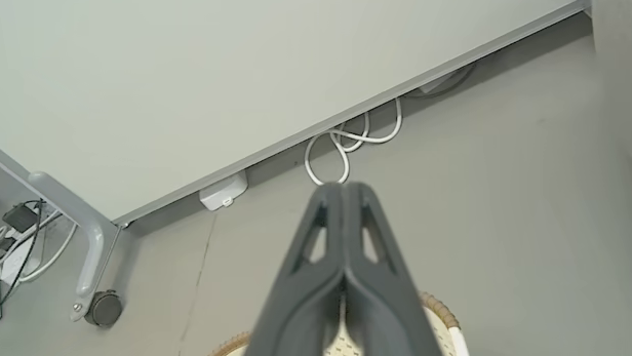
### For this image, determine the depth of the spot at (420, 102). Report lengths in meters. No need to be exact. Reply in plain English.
From where the picture was taken, the spot at (420, 102) is about 0.86 meters away.

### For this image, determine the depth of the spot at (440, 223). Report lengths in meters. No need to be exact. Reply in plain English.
From where the picture was taken, the spot at (440, 223) is about 0.68 meters away.

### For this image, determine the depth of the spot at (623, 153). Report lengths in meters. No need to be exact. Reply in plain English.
From where the picture was taken, the spot at (623, 153) is about 0.60 meters away.

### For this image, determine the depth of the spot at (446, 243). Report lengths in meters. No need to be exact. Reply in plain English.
From where the picture was taken, the spot at (446, 243) is about 0.65 meters away.

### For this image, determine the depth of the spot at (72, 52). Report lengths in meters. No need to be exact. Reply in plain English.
From where the picture was taken, the spot at (72, 52) is about 0.75 meters away.

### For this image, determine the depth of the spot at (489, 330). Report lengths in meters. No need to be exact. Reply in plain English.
From where the picture was taken, the spot at (489, 330) is about 0.54 meters away.

